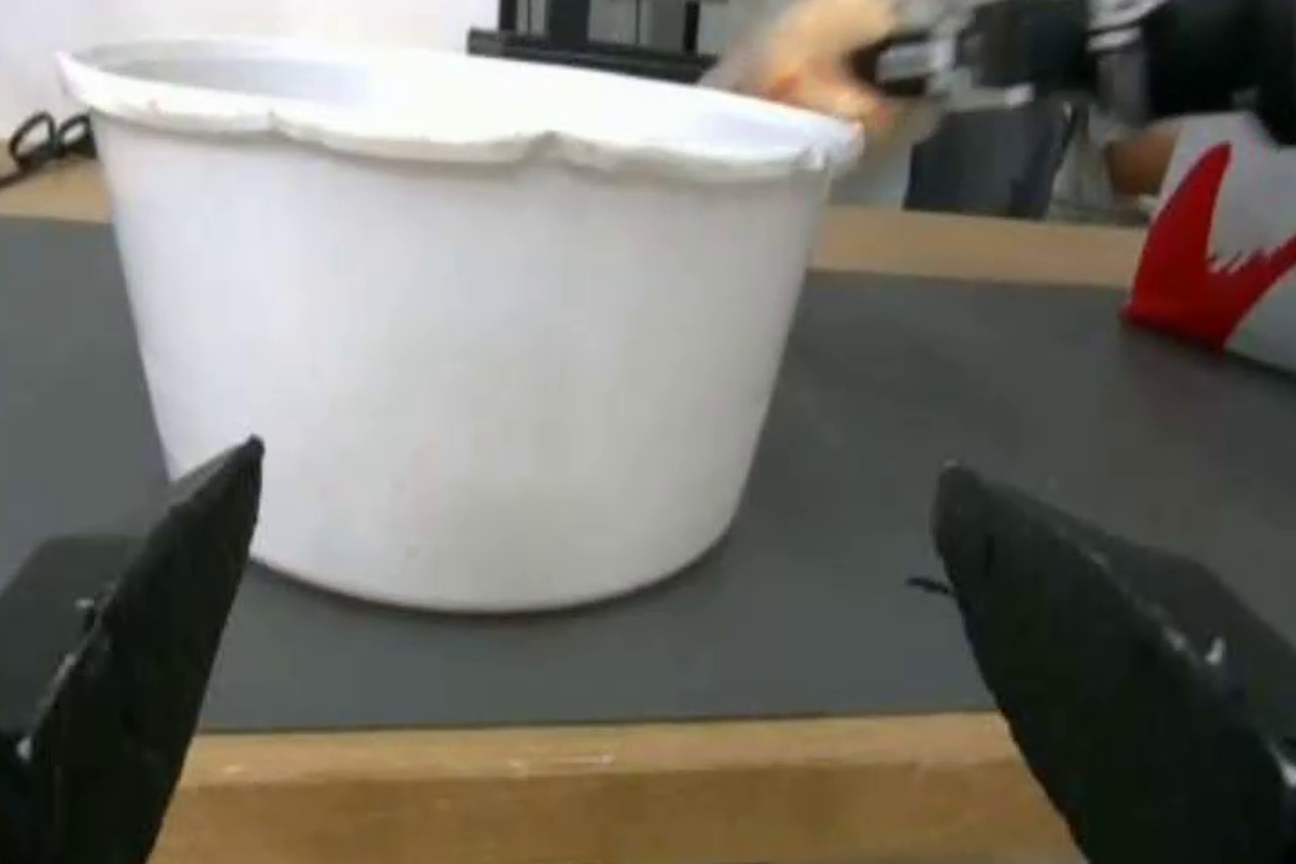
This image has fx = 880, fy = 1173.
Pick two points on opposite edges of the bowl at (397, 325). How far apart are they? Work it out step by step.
Actual size ~ 17.4 cm
Opposite edges: (126, 290), (777, 375)
Apparent size = sqrt((777 - 126)**2 + (375 - 290)**2) = 657 px
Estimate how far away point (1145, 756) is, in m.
0.089
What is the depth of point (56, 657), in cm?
8.2
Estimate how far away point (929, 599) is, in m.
0.258
